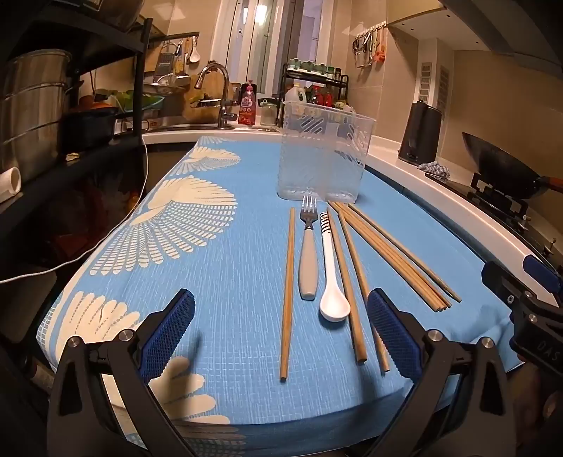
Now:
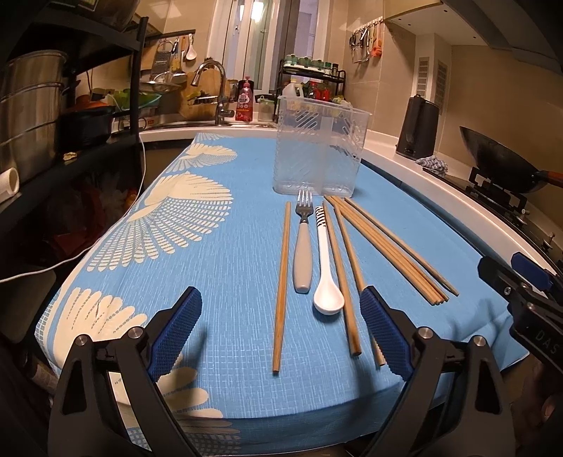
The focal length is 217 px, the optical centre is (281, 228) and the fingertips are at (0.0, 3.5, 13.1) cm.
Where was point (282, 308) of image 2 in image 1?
[288, 315]
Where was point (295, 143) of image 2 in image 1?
[300, 148]
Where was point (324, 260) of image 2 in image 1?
[329, 267]
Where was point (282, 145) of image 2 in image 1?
[287, 149]
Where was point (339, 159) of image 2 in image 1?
[344, 164]
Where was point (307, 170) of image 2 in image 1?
[311, 176]
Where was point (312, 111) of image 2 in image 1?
[317, 117]
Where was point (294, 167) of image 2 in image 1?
[299, 172]
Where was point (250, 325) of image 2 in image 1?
[257, 332]
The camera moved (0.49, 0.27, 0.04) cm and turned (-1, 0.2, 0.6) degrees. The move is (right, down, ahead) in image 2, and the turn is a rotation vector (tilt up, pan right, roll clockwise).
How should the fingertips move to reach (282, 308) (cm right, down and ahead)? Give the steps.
Same point in image 1: (288, 315)
Lens distortion: small
Corrected for the turn = (288, 315) rotated by (1, -0.2, -0.6) degrees = (288, 311)
Disparity in x = 288 - 282 = 6 px, too small to triangulate
Depth by eye ~ 14.9 cm
Right of the camera ~ 0.0 cm
Down from the camera ~ 5.7 cm
Offset = (right, down, depth) - fingertips = (0.0, 5.7, 14.9) - (0.0, 3.5, 13.1) = (0.0, 2.2, 1.8) cm
Would closing now pinch that exact spot? no
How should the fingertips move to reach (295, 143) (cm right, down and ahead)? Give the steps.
Same point in image 1: (300, 148)
Lens distortion: small
Corrected for the turn = (300, 148) rotated by (1, -0.2, -0.6) degrees = (298, 144)
Disparity in x = 298 - 295 = 3 px, too small to triangulate
Depth by eye ~ 30.8 cm
Right of the camera ~ 2.0 cm
Down from the camera ~ -12.9 cm
Offset = (right, down, depth) - fingertips = (2.0, -12.9, 30.8) - (0.0, 3.5, 13.1) = (2.0, -16.4, 17.7) cm
Would closing now pinch that exact spot? no
